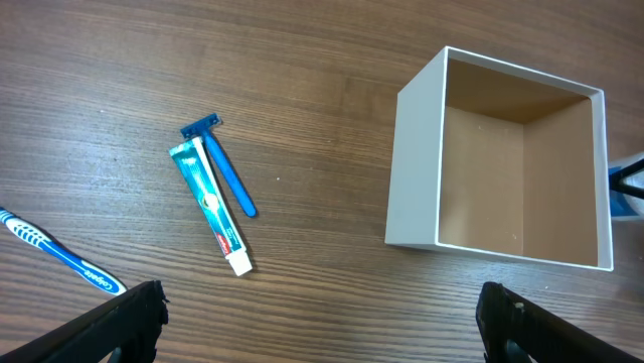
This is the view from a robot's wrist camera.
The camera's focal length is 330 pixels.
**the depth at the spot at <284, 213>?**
~345 millimetres

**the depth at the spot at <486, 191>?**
~402 millimetres

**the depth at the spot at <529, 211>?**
~401 millimetres

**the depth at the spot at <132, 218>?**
~313 millimetres

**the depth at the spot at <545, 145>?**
~391 millimetres

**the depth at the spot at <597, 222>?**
~319 millimetres

